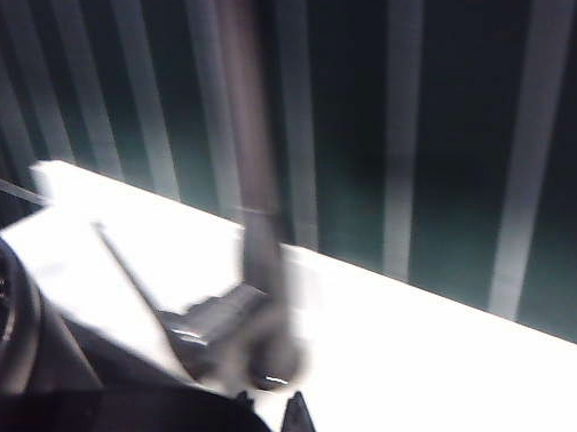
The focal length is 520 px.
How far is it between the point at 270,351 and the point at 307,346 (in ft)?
0.173

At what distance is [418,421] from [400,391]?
0.086 ft

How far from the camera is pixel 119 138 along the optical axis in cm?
48.5

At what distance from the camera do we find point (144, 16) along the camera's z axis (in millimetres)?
396

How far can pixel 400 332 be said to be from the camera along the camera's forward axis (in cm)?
38.6

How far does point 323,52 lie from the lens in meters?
0.331

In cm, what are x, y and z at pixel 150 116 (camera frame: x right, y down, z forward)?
(-11.5, -8.4, 44.7)

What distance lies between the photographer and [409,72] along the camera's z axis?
0.306 metres

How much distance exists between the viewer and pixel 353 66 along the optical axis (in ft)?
1.064

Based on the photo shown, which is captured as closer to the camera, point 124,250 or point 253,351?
point 253,351

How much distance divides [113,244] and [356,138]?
0.307 m

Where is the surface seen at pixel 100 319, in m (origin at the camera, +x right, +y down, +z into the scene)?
(-0.157, 0.087, 0.451)

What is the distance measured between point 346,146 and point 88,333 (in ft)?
0.853

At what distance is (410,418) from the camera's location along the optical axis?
0.349 meters

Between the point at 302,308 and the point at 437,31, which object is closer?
the point at 437,31

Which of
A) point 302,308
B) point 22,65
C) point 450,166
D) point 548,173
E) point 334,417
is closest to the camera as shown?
point 548,173

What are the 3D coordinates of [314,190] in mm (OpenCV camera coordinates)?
(19, -19, 386)

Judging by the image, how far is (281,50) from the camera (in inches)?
13.61

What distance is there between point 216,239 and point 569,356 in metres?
0.285

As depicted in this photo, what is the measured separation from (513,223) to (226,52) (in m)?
0.195

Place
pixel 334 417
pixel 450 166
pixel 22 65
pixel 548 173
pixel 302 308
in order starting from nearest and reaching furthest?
pixel 548 173 → pixel 450 166 → pixel 334 417 → pixel 302 308 → pixel 22 65

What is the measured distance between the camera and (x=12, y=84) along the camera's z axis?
0.538m

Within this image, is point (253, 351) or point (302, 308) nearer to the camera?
point (253, 351)
